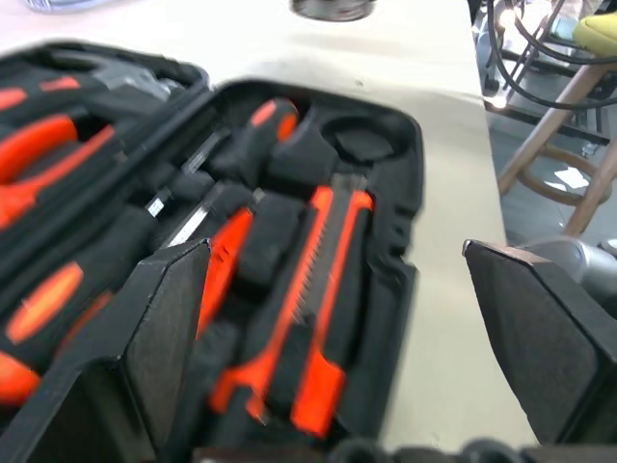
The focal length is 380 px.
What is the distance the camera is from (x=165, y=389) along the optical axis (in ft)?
0.228

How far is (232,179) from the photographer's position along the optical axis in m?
0.196

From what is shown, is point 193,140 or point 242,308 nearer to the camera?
point 242,308

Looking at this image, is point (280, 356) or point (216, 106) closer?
point (280, 356)

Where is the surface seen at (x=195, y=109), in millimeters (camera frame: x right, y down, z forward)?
(-68, -74, 227)

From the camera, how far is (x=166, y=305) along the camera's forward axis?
0.072 m

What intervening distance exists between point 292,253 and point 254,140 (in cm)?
8.2

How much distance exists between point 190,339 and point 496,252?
0.073 m

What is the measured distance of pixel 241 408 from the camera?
0.117m

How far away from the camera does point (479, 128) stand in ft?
0.944

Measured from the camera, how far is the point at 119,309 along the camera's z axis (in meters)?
0.066

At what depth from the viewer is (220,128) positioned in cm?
23.6

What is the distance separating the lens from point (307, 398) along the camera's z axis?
118mm

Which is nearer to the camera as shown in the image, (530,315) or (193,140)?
(530,315)

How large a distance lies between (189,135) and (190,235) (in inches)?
3.08

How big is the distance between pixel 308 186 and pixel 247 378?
0.113m

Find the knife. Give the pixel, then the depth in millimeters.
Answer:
(318, 309), 142 millimeters

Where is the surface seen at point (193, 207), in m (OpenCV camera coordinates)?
(-0.055, -0.012, 0.183)
